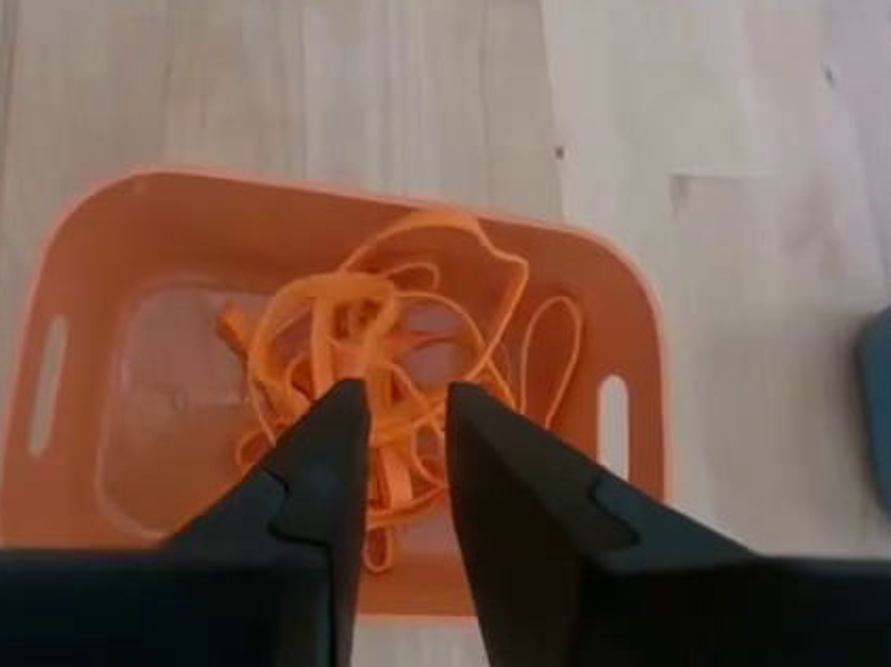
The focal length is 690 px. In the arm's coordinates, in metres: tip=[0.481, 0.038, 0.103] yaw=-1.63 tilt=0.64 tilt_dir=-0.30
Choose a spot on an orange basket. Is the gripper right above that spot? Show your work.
Orange basket: at (182, 243)
Spot straight below the gripper: (321, 440)
Gap right in the image: about -0.044 m
Gap up in the image: about 0.052 m
Image right, in the arm's axes = (cos(yaw), sin(yaw)) = (cos(-1.63), sin(-1.63)) = (-0.059, -0.998)
Image up, in the arm's axes = (-sin(yaw), cos(yaw)) = (0.998, -0.059)
Move = gap right * image right + gap up * image up = -0.044 * (-0.059, -0.998) + 0.052 * (0.998, -0.059) = (0.054, 0.041) m
Target = tip + move = (0.481, 0.038) + (0.054, 0.041) = (0.535, 0.079) m
Distance to move = sqrt(0.054^2 + 0.041^2) = 0.068 m
Lined up (within 0.02 m)? 0.068 >= 0.02, so no
